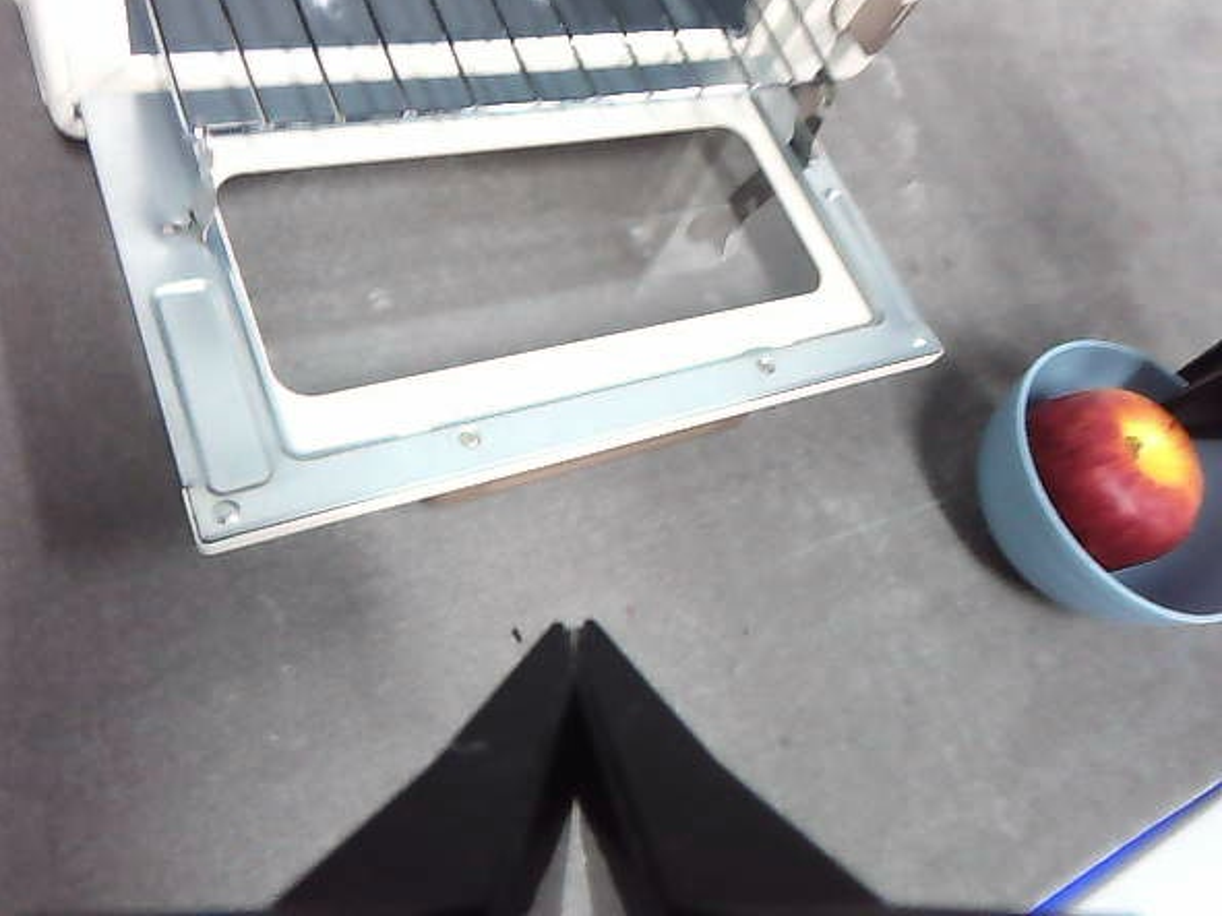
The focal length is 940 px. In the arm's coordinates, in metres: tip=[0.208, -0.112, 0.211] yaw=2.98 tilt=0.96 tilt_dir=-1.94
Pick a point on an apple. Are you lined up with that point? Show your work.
Apple: pixel (1113, 455)
Where the gripper would land if lowered straight down: (397, 865)
Error right in the picture ≈ 0.257 m
Error up in the picture ≈ 0.147 m
Picture right, in the arm's axes = (cos(yaw), sin(yaw)) = (cos(2.98), sin(2.98)) = (-0.987, 0.161)
Picture up, in the arm's axes = (-sin(yaw), cos(yaw)) = (-0.161, -0.987)
Move = error right · picture right + error up · picture up = 0.257 · (-0.987, 0.161) + 0.147 · (-0.161, -0.987) = (-0.277, -0.104) m
Target = tip + move = (0.208, -0.112) + (-0.277, -0.104) = (-0.069, -0.216) m
Length of the move = √((-0.277)² + (-0.104)²) = 0.296 m
Lined up (within 0.02 m)? 0.296 ≥ 0.02, so no
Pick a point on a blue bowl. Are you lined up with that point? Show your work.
Blue bowl: pixel (1177, 586)
Where the gripper would land if lowered straight down: (397, 865)
Error right in the picture ≈ 0.301 m
Error up in the picture ≈ 0.110 m
Picture right, in the arm's axes = (cos(yaw), sin(yaw)) = (cos(2.98), sin(2.98)) = (-0.987, 0.161)
Picture up, in the arm's axes = (-sin(yaw), cos(yaw)) = (-0.161, -0.987)
Move = error right · picture right + error up · picture up = 0.301 · (-0.987, 0.161) + 0.110 · (-0.161, -0.987) = (-0.315, -0.060) m
Target = tip + move = (0.208, -0.112) + (-0.315, -0.060) = (-0.107, -0.172) m
Length of the move = √((-0.315)² + (-0.060)²) = 0.321 m
Lined up (within 0.02 m)? 0.321 ≥ 0.02, so no
